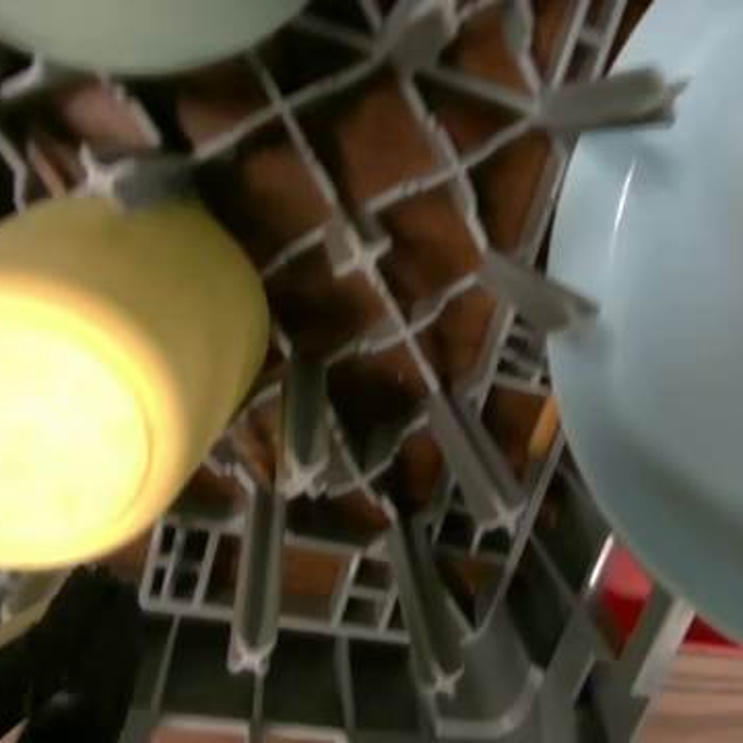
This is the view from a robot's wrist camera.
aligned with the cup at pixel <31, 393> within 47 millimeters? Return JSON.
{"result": false}

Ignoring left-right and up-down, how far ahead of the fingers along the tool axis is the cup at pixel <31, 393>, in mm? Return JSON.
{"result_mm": 27}

